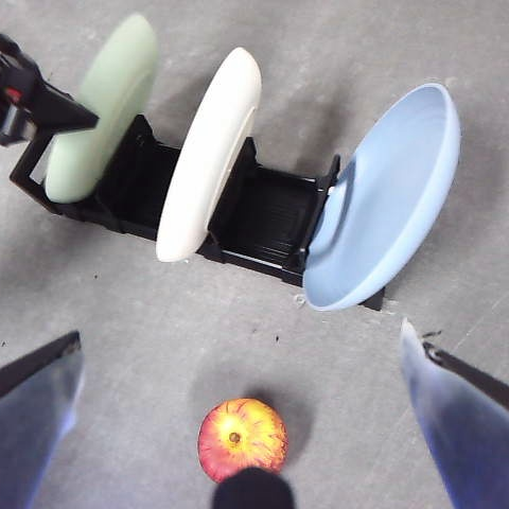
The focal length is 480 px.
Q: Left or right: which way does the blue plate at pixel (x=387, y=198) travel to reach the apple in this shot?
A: Left.
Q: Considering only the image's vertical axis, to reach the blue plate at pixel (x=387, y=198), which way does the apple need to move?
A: Up.
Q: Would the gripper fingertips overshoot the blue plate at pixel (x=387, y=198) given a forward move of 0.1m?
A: No.
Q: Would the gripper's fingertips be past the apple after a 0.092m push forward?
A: No.
